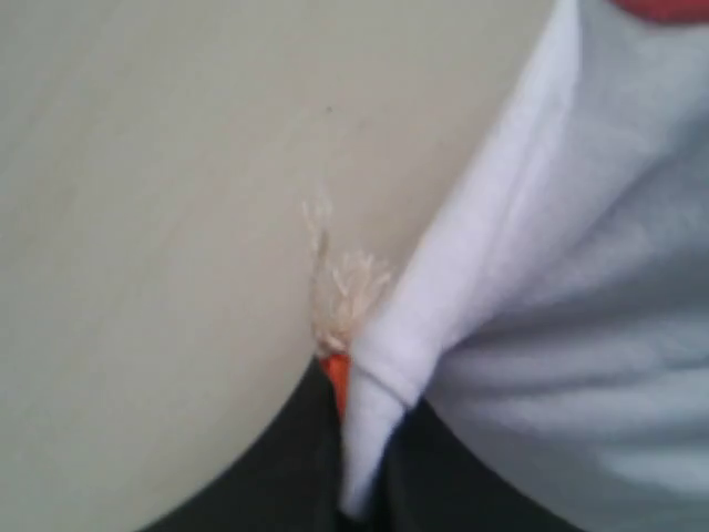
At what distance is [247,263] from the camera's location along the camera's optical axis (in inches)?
8.63

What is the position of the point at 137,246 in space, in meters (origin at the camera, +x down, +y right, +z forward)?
(0.002, -0.095, 0.243)

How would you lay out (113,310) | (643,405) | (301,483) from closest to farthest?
(301,483) < (643,405) < (113,310)

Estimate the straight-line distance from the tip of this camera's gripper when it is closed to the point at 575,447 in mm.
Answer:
81

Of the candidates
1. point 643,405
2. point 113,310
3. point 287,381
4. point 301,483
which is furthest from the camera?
point 113,310

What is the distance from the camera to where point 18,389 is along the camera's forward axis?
0.855ft

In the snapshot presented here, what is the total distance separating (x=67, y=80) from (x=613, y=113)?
0.810 ft

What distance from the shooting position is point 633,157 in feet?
0.553

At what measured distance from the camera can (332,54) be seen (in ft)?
0.704

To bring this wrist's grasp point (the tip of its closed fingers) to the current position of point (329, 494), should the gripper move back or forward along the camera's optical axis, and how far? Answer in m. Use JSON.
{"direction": "back", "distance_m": 0.053}

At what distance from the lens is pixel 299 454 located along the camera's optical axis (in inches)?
2.97

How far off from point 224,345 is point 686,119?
179 millimetres

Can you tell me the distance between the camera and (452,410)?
17.5cm

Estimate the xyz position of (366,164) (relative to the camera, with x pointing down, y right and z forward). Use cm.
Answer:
(-2.9, 0.5, 20.4)

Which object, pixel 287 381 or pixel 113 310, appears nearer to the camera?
pixel 287 381

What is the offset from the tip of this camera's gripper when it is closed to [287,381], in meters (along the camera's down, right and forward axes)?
(0.021, -0.026, 0.087)

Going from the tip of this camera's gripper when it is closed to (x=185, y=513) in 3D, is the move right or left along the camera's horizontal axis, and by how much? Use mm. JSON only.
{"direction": "left", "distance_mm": 20}

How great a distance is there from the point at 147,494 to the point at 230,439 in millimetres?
47

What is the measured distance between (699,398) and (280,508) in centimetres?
13.7

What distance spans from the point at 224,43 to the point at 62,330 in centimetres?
15.0

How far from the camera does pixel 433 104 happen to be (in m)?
0.195

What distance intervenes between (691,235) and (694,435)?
5.5cm

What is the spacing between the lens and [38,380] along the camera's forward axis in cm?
25.7

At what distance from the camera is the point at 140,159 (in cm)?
24.8

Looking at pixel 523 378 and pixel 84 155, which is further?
pixel 84 155

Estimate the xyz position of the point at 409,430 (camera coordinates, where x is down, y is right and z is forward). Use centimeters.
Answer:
(2.8, 0.9, 8.2)
